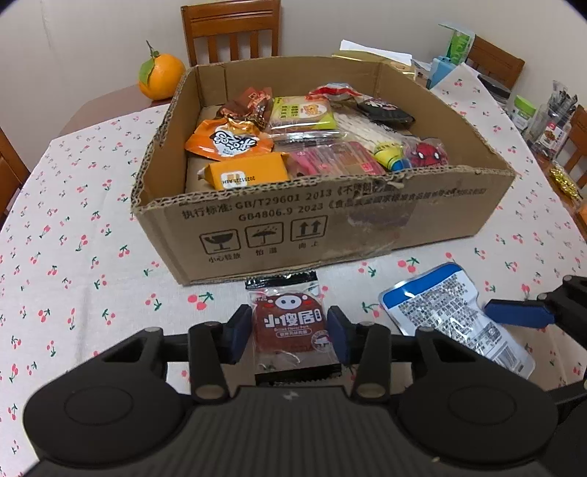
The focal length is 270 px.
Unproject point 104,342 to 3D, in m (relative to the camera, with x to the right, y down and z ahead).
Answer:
(-0.129, 0.066, 0.148)

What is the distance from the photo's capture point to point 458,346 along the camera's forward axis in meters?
0.074

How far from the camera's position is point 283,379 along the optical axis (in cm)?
13.0

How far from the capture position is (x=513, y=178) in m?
0.147

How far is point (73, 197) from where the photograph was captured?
23.1 cm

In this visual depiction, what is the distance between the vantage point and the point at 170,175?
17.3cm

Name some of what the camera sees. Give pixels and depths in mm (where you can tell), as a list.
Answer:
- small red snack packet (288, 304): 161 mm
- gold wrapper (565, 183)
- orange (161, 75): 320 mm
- cardboard box (330, 224): 150 mm

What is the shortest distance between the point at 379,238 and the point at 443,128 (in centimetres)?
15.4

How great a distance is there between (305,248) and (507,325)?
172 mm

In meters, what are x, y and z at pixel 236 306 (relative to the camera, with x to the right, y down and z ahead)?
(-0.035, 0.039, 0.171)

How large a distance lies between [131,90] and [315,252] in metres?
0.517

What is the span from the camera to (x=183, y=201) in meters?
0.114

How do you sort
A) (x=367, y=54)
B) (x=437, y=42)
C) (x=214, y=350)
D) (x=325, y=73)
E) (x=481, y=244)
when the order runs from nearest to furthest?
(x=214, y=350)
(x=481, y=244)
(x=325, y=73)
(x=367, y=54)
(x=437, y=42)

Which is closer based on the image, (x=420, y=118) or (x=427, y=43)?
(x=420, y=118)

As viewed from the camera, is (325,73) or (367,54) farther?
(367,54)

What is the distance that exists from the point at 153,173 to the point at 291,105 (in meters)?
0.162

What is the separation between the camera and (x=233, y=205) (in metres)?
0.123

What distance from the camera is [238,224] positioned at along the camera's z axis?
134mm
